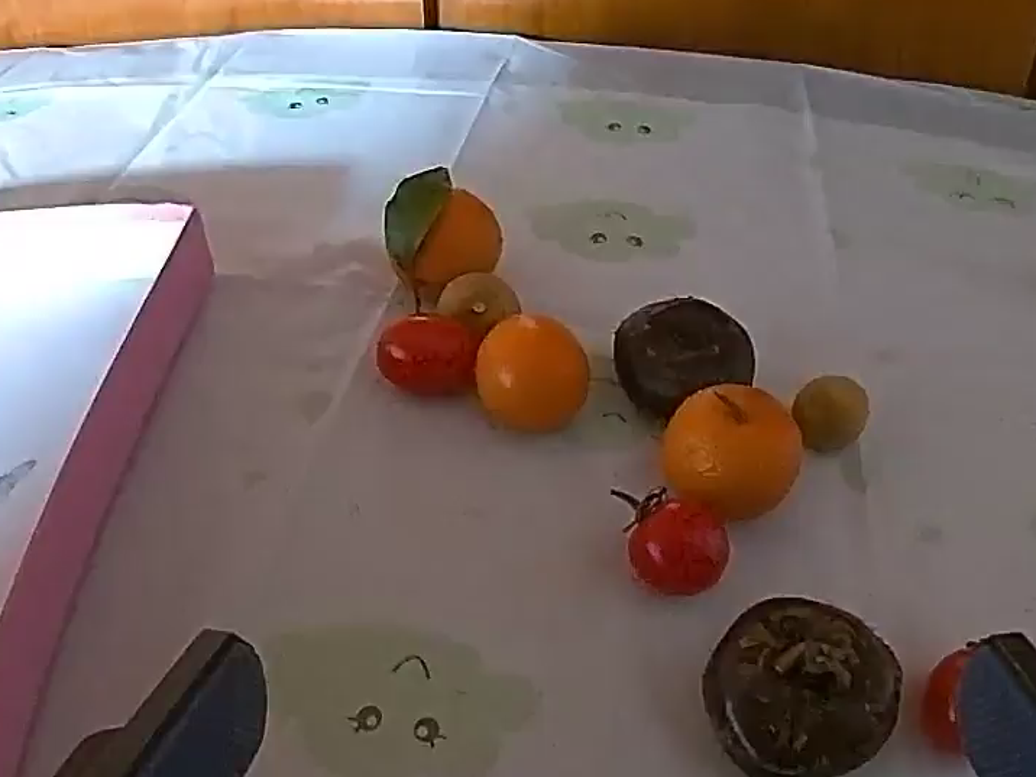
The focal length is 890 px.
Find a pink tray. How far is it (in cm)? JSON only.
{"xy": [106, 440], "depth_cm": 23.0}
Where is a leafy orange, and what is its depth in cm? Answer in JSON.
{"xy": [459, 233], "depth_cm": 30.2}
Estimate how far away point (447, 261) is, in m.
0.302
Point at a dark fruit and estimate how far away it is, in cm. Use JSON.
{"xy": [803, 706], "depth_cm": 19.0}
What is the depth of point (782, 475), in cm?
24.3
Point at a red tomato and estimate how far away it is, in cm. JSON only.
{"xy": [674, 546], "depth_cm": 22.8}
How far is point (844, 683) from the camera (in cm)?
19.3
